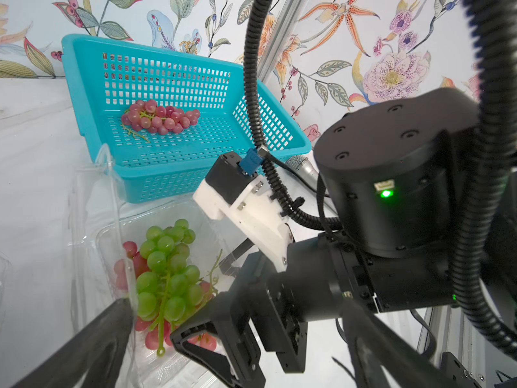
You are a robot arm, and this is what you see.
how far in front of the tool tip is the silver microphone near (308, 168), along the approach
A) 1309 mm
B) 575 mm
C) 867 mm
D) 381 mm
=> D)
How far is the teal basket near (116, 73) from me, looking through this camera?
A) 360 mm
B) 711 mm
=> A)
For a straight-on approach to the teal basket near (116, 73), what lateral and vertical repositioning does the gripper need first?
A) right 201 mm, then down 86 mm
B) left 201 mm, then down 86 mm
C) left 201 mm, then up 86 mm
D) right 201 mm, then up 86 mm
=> C)
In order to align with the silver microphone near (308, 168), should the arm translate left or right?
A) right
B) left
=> A)
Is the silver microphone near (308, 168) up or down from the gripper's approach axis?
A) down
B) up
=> A)
